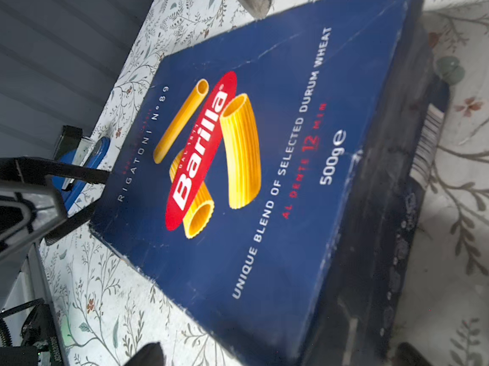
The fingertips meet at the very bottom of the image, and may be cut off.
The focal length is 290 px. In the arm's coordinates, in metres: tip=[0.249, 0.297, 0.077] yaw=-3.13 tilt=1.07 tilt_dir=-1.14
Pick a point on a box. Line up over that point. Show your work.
Box: at (259, 169)
Spot straight below the gripper: (274, 358)
Offset right in the picture ≈ -0.002 m
Offset up in the picture ≈ 0.065 m
Picture right, in the arm's axes = (cos(yaw), sin(yaw)) = (cos(-3.13), sin(-3.13)) = (-1.000, -0.012)
Picture up, in the arm's axes = (-sin(yaw), cos(yaw)) = (0.012, -1.000)
Move = offset right × picture right + offset up × picture up = -0.002 × (-1.000, -0.012) + 0.065 × (0.012, -1.000) = (0.003, -0.065) m
Goal = tip + move = (0.249, 0.297) + (0.003, -0.065) = (0.252, 0.232) m
Distance to move = √(0.003² + (-0.065)²) = 0.065 m
Lined up already (within 0.02 m)? 0.065 ≥ 0.02, so no
